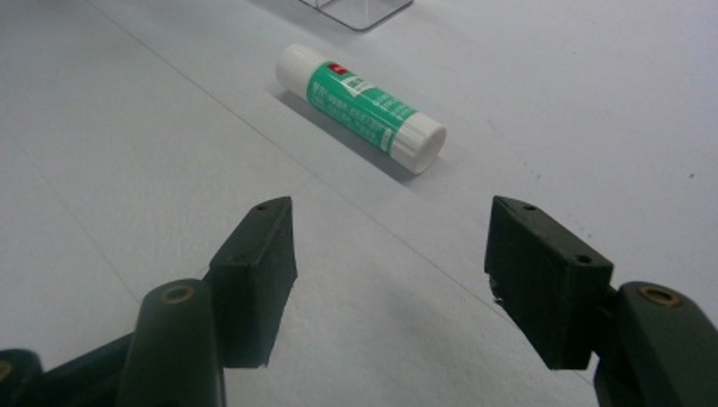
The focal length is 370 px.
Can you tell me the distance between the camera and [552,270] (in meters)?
0.072

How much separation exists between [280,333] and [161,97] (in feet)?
0.523

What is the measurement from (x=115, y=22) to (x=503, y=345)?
316 mm

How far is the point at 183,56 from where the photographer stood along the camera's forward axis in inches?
9.28

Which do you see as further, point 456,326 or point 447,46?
point 447,46

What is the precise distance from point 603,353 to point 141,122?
22.8 cm

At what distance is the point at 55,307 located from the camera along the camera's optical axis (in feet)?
0.488

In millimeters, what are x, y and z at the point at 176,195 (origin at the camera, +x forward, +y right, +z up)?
(177, -88, 3)

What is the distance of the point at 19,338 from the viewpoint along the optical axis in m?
0.143

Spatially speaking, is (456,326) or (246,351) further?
(456,326)

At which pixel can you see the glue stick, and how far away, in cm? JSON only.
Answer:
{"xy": [359, 104], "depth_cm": 17.4}

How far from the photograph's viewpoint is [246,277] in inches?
2.70

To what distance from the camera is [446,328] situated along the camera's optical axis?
0.463 ft

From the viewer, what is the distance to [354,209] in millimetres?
171

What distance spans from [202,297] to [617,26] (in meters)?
0.299

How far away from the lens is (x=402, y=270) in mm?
154

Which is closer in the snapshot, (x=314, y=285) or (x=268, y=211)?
(x=268, y=211)

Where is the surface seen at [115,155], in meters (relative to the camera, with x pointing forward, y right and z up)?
(0.192, -0.127, 0.025)
